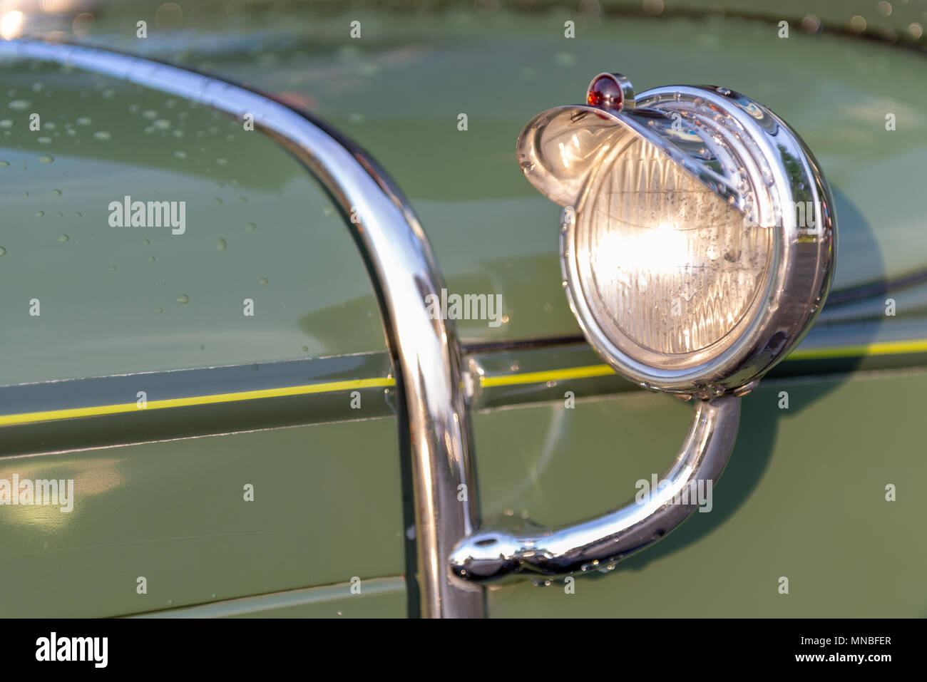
Would a ruler show the chrome headlight housing at 684,231 as wider than 6 cm? Answer yes or no.
=> Yes.
How wide do my fingers need to spread to hold the ribbed glass lens at 667,254? (in cm) No need to be exact.
=> 8 cm.
Need to know how long the curved chrome bracket at 617,524 is before moving on. (in cm) No need to be exact.
=> 12 cm.
I'm wondering whether the curved chrome bracket at 617,524 is less wide than 3 cm. Answer yes or no.
=> Yes.
